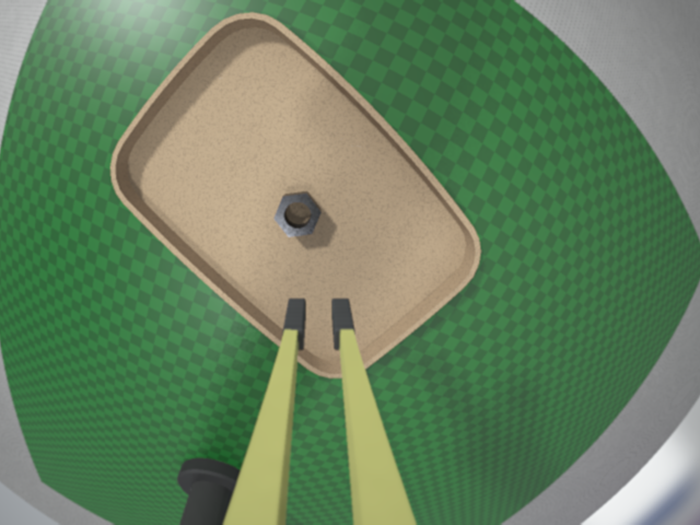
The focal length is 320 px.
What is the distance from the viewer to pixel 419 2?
16.7 cm

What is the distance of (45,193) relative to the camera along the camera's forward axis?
0.580 feet

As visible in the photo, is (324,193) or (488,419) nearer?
(324,193)

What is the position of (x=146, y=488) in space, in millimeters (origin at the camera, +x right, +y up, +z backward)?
(-279, -324, -307)

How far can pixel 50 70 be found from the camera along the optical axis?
14.3 cm

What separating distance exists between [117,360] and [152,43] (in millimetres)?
272

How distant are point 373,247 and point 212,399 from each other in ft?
0.647

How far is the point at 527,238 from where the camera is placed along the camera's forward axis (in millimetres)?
230

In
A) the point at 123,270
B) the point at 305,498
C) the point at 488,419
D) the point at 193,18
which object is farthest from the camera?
the point at 305,498

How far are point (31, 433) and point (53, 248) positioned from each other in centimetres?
38.3

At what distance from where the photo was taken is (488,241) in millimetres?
227

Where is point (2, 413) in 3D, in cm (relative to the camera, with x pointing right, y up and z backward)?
(-229.8, -104.9, -103.8)

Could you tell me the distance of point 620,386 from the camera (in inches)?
12.65

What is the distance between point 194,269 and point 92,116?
0.147 meters

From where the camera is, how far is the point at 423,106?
192mm

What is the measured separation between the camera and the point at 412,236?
0.713 ft

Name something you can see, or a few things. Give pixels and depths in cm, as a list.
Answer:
- nut (291, 225): 19.7 cm
- tray (269, 146): 18.9 cm

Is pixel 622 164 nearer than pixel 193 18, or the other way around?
pixel 193 18
